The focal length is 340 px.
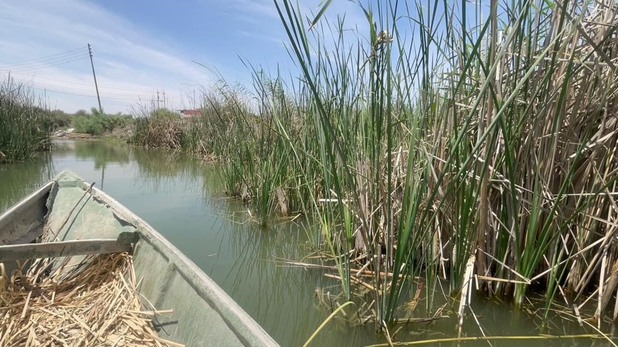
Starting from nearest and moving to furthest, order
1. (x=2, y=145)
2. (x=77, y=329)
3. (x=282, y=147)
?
(x=77, y=329), (x=282, y=147), (x=2, y=145)

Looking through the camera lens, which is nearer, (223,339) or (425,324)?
(223,339)

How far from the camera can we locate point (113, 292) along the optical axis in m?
1.52

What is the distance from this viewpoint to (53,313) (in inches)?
54.5

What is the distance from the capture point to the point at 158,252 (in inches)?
61.6

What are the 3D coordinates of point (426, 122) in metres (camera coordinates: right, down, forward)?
(0.59, -0.26, 1.73)

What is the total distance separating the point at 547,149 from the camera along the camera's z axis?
55.5 inches

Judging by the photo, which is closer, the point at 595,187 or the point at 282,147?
the point at 595,187

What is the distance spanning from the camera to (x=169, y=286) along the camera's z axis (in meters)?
1.40

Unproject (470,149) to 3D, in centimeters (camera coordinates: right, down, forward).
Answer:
(73, -11, 156)

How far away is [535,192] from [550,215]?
112mm

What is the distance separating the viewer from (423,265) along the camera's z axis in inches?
82.8

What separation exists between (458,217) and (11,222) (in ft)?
8.33

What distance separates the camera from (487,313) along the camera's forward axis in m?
1.57

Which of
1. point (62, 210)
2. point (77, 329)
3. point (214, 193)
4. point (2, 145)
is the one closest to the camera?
point (77, 329)

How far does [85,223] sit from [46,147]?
9.89 meters

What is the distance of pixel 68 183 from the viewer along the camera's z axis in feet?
8.79

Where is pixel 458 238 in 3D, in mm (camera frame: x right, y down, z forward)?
(618, 269, 1417)

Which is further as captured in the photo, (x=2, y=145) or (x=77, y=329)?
(x=2, y=145)

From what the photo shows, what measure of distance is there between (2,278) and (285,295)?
1.23 meters

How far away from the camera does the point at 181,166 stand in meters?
7.64

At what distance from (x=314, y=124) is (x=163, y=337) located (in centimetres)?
105

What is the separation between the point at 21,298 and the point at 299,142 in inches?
78.3
